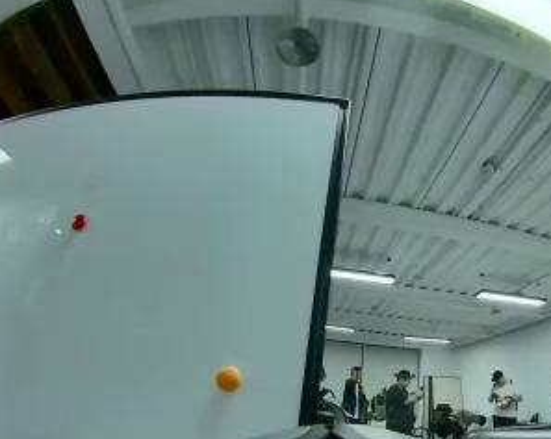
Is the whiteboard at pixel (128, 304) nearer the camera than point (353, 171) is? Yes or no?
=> yes
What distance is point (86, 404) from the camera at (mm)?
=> 288 mm
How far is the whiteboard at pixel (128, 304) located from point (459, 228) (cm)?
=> 277.7 cm
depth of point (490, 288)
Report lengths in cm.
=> 334.1 cm
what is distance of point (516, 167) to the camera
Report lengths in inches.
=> 68.9 in
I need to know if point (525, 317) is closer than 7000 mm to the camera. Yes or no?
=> yes
